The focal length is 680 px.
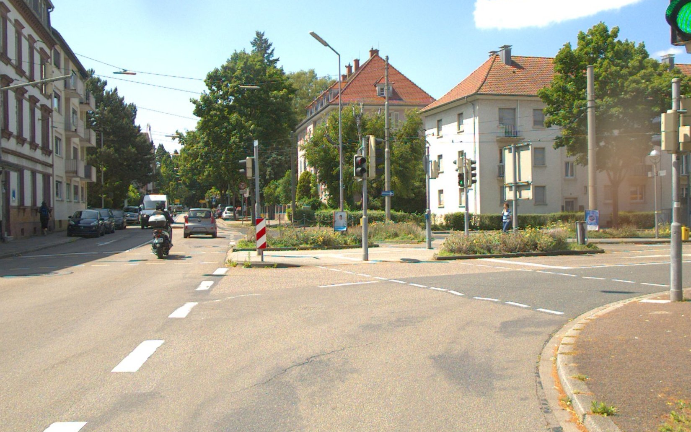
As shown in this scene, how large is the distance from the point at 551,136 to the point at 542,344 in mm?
49188

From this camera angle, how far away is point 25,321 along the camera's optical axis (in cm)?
898

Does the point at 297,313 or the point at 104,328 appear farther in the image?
the point at 297,313

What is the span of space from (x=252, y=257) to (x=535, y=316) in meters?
11.6

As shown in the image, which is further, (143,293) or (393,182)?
(393,182)

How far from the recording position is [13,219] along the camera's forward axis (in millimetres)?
32019

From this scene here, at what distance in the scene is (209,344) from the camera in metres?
7.54

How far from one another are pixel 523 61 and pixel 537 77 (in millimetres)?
2758

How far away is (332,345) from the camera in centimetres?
740

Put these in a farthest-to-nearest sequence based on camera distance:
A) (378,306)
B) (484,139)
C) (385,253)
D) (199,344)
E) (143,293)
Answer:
(484,139) > (385,253) > (143,293) > (378,306) > (199,344)

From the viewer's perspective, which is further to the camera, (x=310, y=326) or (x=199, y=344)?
(x=310, y=326)

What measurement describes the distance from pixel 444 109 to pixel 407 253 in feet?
124

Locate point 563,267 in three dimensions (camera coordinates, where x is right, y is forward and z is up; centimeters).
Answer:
(547, 1705, -122)

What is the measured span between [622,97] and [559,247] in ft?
75.0

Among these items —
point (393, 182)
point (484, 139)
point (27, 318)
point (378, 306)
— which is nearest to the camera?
point (27, 318)

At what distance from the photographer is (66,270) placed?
1670 centimetres

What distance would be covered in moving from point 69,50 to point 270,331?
43.7 metres

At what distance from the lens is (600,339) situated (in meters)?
7.41

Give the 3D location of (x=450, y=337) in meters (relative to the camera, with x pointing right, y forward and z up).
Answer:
(1.24, 8.03, -1.37)

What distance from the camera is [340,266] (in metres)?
17.3

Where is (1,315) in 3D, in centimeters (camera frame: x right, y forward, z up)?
(-488, 955, -134)

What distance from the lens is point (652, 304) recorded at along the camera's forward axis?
10.2 meters

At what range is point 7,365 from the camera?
658 cm
